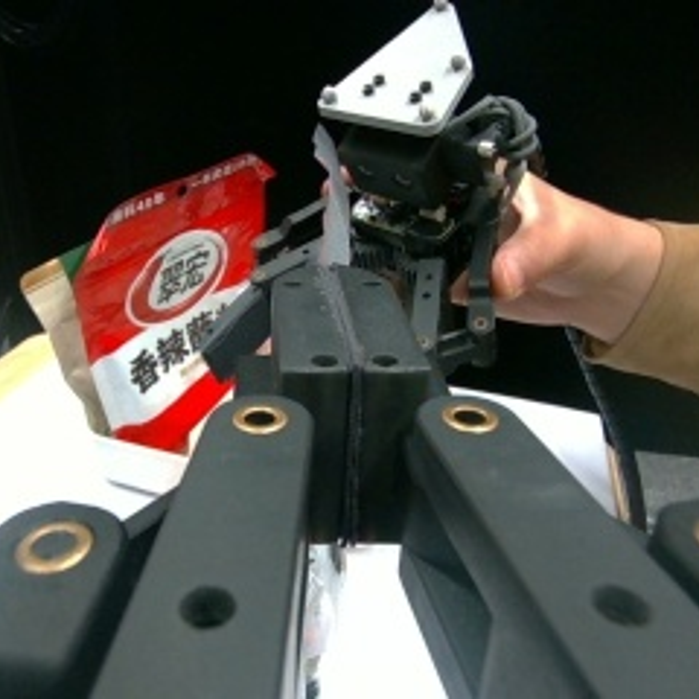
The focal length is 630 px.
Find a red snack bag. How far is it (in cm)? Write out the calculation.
Location: (167, 269)
Edge pixels: (128, 438), (185, 179)
Apparent size = sqrt((185 - 128)**2 + (438 - 179)**2) = 265 px
True size ~ 17.8 cm
Distance = focal length * true size / apparent size = 630 * 17.8 / 265 = 42.3 cm
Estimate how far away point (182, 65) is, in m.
1.143
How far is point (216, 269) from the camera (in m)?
0.442
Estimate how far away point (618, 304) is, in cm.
31.3
